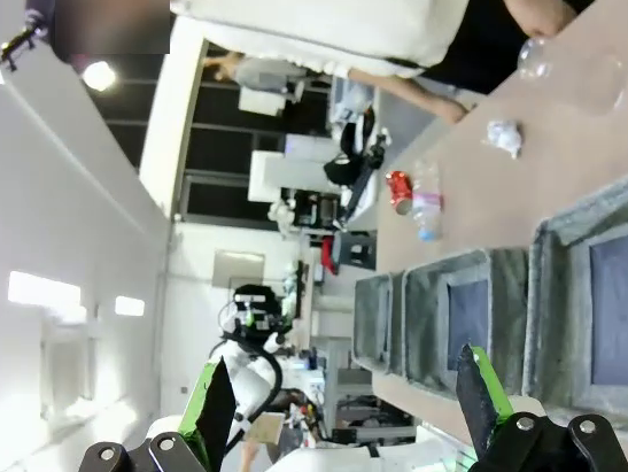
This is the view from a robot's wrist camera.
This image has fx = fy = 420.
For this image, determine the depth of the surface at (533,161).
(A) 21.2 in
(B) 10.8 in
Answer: A
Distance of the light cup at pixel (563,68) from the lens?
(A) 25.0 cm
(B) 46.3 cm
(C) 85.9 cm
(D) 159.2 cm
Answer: B
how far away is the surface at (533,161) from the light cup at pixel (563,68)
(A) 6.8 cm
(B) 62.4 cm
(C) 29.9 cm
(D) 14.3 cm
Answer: D
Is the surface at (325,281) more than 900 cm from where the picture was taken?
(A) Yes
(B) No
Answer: B
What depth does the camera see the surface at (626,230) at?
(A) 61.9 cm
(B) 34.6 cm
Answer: B
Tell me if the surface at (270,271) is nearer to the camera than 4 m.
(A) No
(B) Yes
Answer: A
